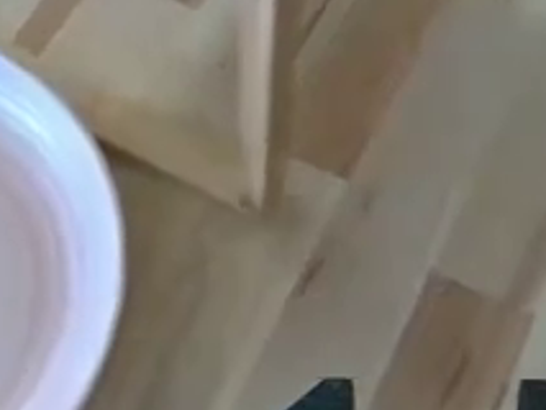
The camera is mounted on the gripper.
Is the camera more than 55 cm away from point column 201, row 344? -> no
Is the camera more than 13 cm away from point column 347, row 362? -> yes
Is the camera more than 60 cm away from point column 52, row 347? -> no
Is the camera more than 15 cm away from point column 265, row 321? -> yes
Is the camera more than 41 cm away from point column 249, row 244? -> no
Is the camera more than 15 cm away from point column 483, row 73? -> yes
